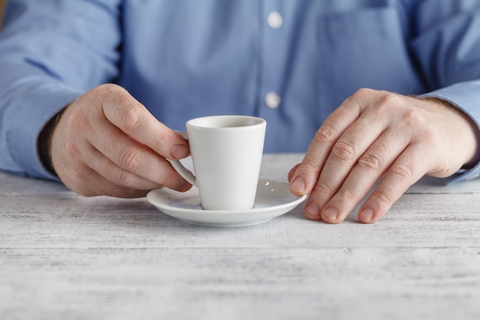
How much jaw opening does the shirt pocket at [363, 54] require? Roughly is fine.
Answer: The true width of the shirt pocket at [363, 54] is 112 mm.
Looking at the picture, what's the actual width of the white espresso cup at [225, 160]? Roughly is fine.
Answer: The breadth of the white espresso cup at [225, 160] is about 64 mm.
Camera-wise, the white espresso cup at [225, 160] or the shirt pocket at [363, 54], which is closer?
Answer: Comparing the white espresso cup at [225, 160] and the shirt pocket at [363, 54], the smaller distance from the camera belongs to the white espresso cup.
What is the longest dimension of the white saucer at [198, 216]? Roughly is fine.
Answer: The longest measurement of the white saucer at [198, 216] is around 112 mm.
